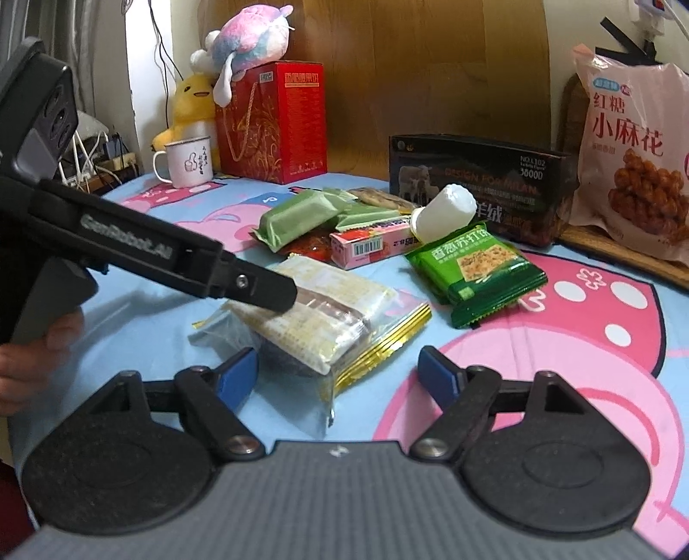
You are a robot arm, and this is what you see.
### Is point <325, 374> or is point <271, 7> the farther one from the camera? Format: JSON
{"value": "point <271, 7>"}

### What's the distance between point <271, 7> and point <325, 374>? (in centimetres) Format: JSON
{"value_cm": 60.0}

### What distance separates point <122, 324> from point <303, 124>? (in centimetres) Format: JSON
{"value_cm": 39.7}

### I need the actual distance from point <416, 117> to point <578, 190>, not the on-screen one. (in centimetres) Format: JSON
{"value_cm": 26.1}

### Need depth of point <321, 28> from the camera. (in centimetres) Format: JSON
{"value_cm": 44.0}

### How far does point <303, 124> lie from the point of view of this shot? (in centimetres) Format: JSON
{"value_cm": 46.4}

